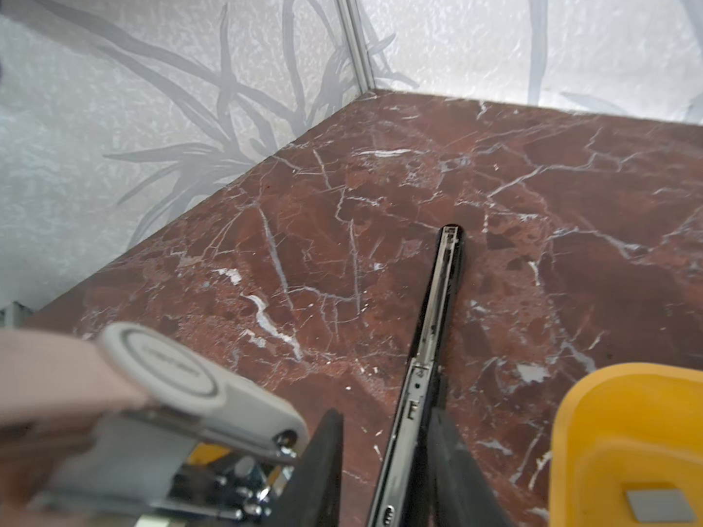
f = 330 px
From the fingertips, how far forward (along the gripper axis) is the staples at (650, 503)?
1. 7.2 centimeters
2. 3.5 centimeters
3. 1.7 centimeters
2.
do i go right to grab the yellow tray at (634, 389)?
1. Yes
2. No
1.
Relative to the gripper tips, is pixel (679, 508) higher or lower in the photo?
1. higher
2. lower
2.
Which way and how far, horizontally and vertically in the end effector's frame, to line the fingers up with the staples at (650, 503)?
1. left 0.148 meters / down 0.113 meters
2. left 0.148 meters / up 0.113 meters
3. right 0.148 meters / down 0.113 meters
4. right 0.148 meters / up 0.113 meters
3.
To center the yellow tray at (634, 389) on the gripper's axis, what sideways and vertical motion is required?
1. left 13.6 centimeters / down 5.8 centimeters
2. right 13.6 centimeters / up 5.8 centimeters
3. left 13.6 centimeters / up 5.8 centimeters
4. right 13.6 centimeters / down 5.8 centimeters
4.
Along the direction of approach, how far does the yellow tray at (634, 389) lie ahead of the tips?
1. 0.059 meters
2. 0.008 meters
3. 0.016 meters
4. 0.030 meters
1.
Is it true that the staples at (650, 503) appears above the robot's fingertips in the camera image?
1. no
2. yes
1.
